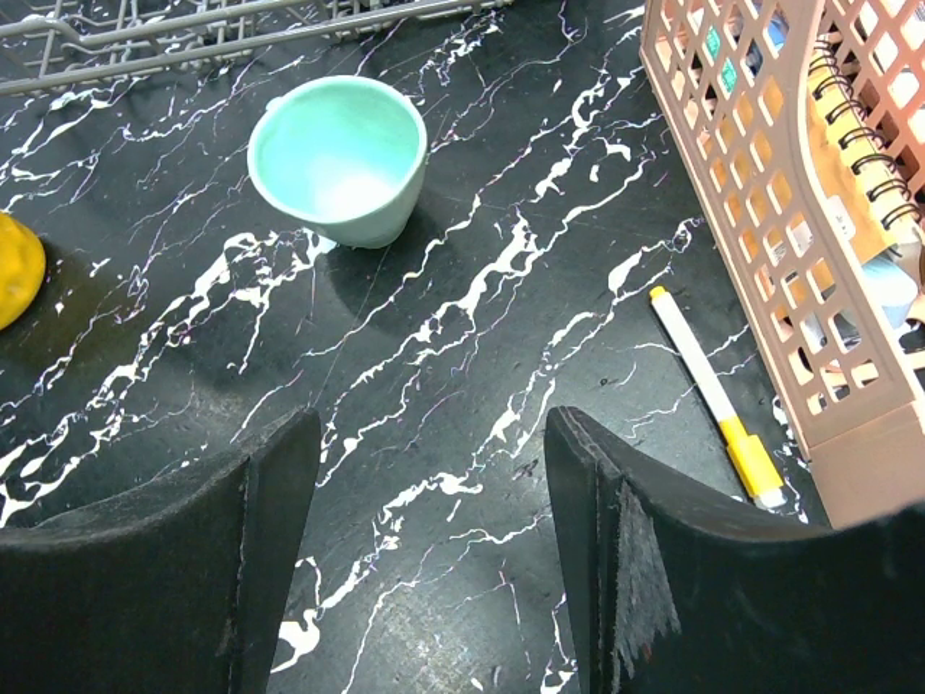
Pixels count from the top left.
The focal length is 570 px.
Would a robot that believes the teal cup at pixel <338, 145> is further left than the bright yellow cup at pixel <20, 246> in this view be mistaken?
Yes
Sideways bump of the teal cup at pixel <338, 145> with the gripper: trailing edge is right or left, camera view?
Right
